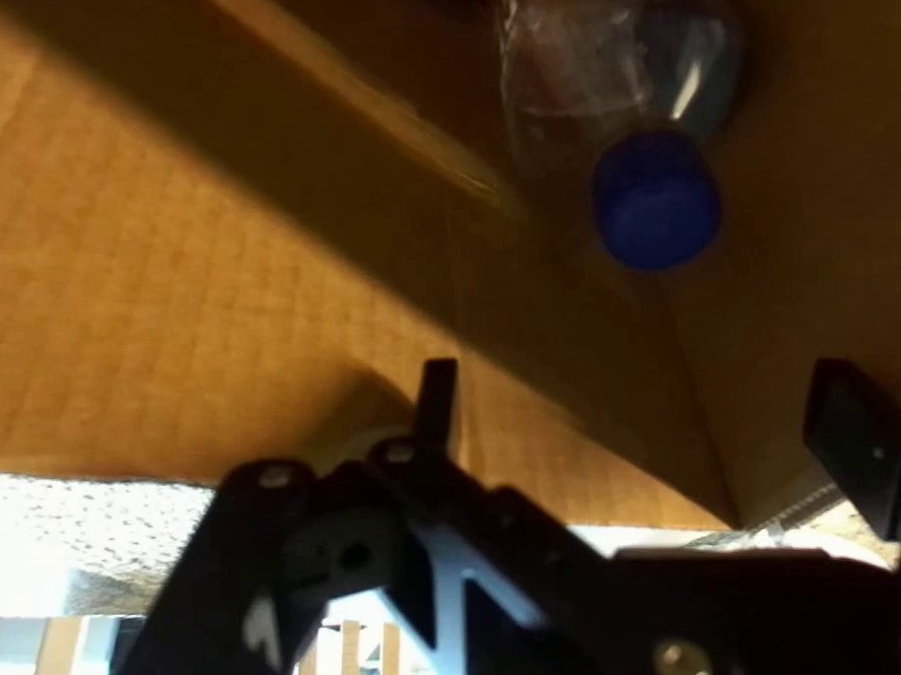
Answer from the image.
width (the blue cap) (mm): 30
